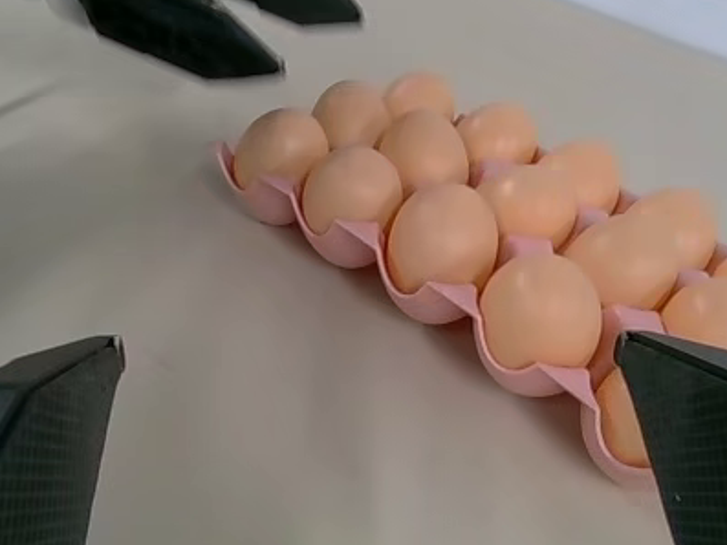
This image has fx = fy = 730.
- From the carton at (x=367, y=251), how far is the surface at (x=434, y=106)?
- roughly 92 mm
- From the surface at (x=506, y=470), how far is the surface at (x=387, y=399)?
- roughly 48 mm
- From the surface at (x=321, y=172), how far is the surface at (x=603, y=427)?
- roughly 148 mm
- From the surface at (x=499, y=209), how far is the surface at (x=667, y=280)?
- roughly 68 mm
- What is the depth value of the carton at (x=367, y=251)?
- That's 298 mm.
- Does the gap between the lens and the surface at (x=667, y=280) exceed 500 mm?
- no
